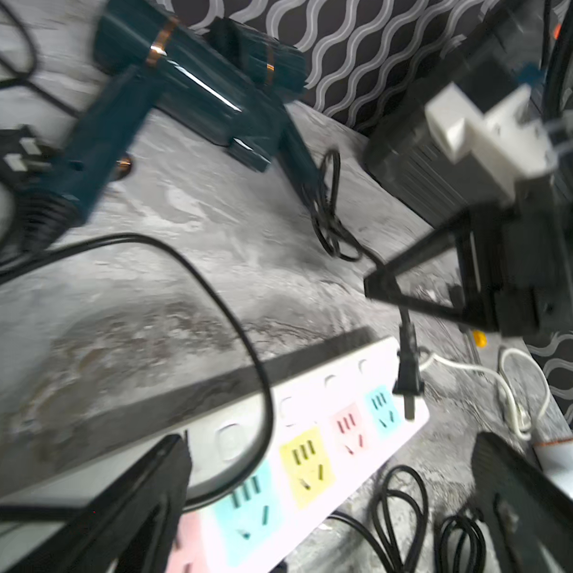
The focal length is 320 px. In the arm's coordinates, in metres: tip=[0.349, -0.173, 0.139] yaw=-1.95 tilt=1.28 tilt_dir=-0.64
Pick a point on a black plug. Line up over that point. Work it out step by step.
Black plug: pixel (408, 387)
Going straight down, the gripper lands at: (201, 495)
Offset right in the image ≈ 0.141 m
Offset up in the image ≈ 0.079 m
Image right, in the arm's axes = (cos(yaw), sin(yaw)) = (cos(-1.95), sin(-1.95)) = (-0.370, -0.929)
Image up, in the arm's axes = (-sin(yaw), cos(yaw)) = (0.929, -0.370)
Move = offset right × image right + offset up × image up = 0.141 × (-0.370, -0.929) + 0.079 × (0.929, -0.370) = (0.021, -0.160) m
New position = tip + move = (0.349, -0.173) + (0.021, -0.160) = (0.370, -0.333) m
Length of the move = √(0.021² + (-0.160)²) = 0.161 m
Lined up before moving (within 0.02 m)? 0.161 ≥ 0.02, so no
